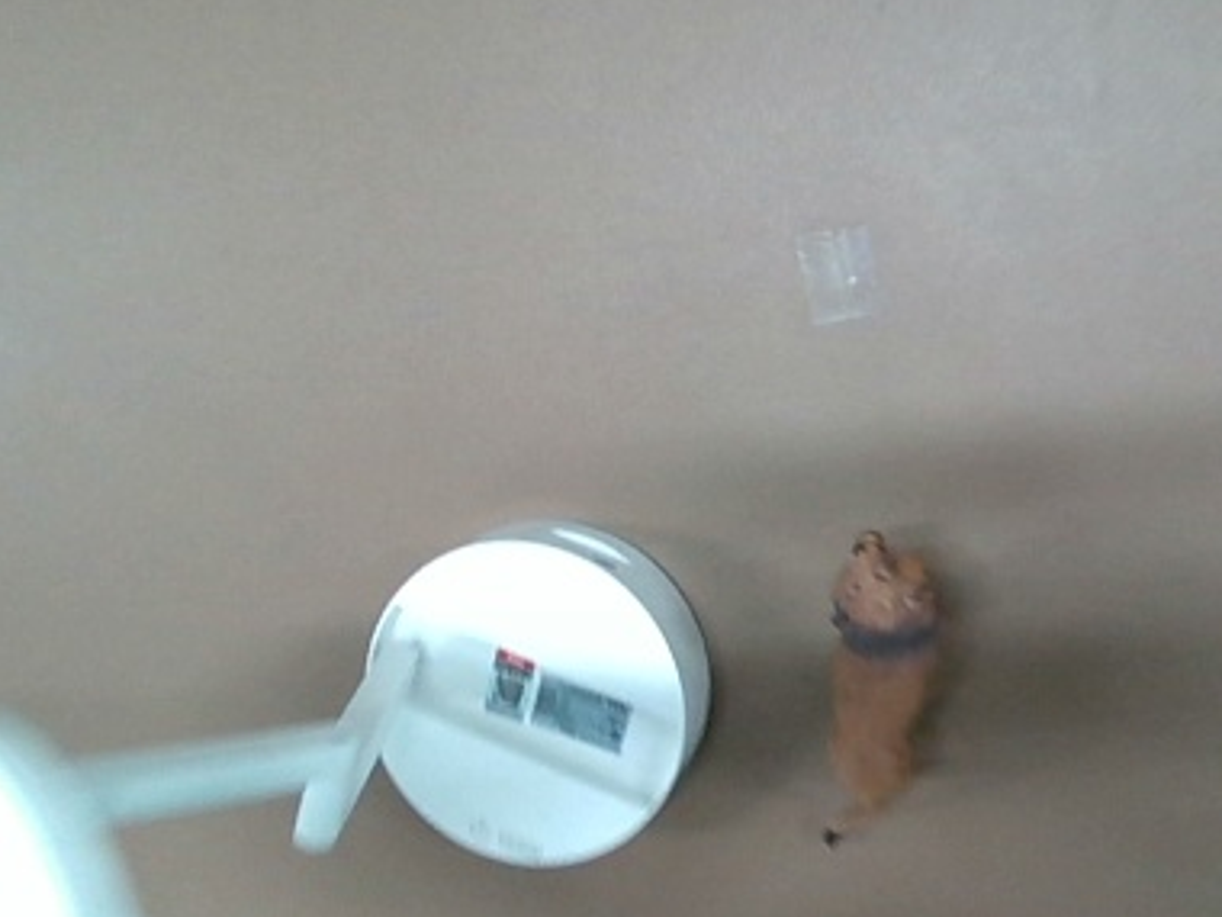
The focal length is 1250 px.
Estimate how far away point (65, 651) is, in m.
0.496
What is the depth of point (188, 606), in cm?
48.3
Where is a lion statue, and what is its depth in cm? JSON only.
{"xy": [879, 683], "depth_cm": 38.3}
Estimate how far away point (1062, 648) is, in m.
0.428
